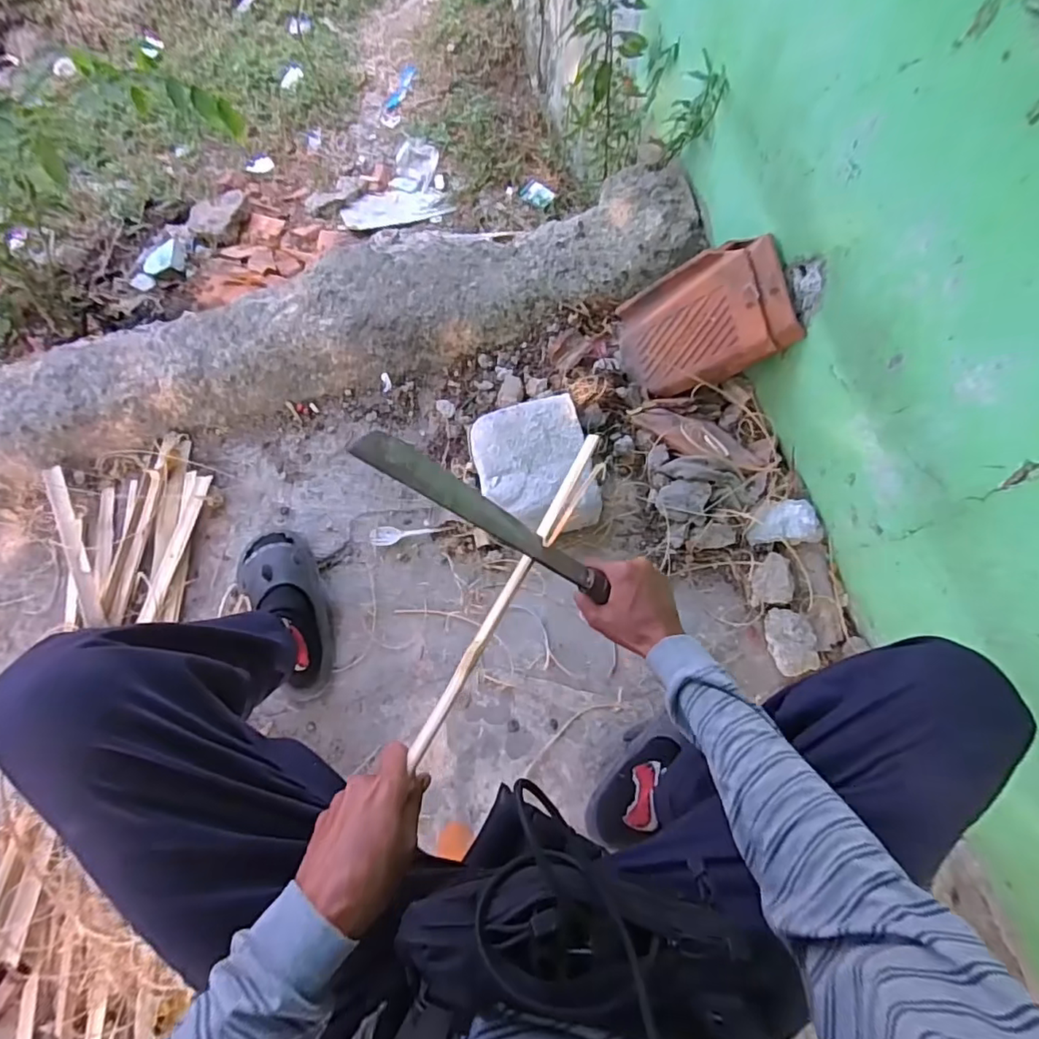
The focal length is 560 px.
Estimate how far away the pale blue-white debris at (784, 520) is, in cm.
95.0
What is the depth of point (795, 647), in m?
0.866
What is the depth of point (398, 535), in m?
1.012
